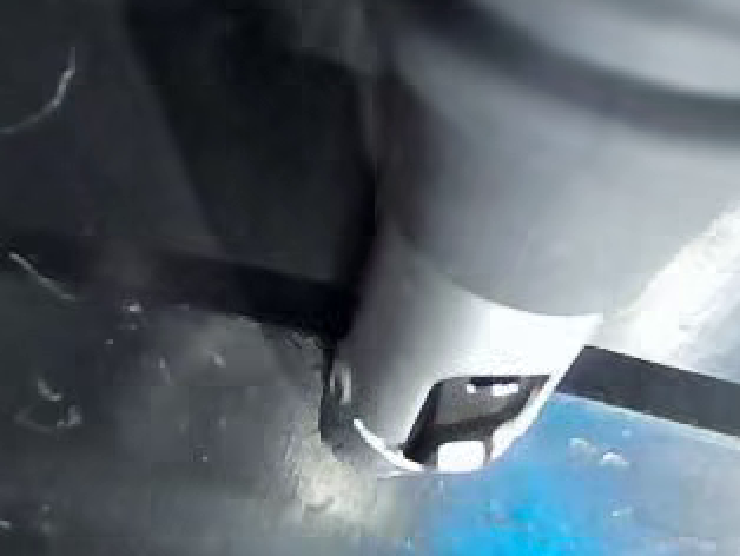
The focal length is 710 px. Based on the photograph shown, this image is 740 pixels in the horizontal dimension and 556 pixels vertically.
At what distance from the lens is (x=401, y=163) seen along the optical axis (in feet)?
0.225

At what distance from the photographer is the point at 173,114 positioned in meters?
0.106

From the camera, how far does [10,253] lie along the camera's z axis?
115mm

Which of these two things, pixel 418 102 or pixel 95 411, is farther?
pixel 95 411

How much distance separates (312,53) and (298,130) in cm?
1.2

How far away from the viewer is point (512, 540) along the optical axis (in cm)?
12.7

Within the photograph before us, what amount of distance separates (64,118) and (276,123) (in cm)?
3.2

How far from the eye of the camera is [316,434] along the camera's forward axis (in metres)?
0.121

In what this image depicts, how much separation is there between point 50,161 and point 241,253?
3.2 centimetres

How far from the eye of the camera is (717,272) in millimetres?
110

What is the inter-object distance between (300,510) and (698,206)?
88mm

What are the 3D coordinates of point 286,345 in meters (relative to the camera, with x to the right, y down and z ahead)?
(-0.013, 0.011, 0.117)

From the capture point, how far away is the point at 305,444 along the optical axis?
12.2cm

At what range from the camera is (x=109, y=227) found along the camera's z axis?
0.113 metres

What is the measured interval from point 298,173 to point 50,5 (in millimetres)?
42

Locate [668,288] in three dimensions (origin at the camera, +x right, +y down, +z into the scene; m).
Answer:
(0.047, 0.002, 0.111)

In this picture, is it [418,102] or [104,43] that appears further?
[104,43]

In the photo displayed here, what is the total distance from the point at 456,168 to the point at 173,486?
87mm

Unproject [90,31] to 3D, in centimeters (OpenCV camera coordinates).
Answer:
(-4.1, -3.6, 10.2)

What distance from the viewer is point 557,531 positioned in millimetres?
126
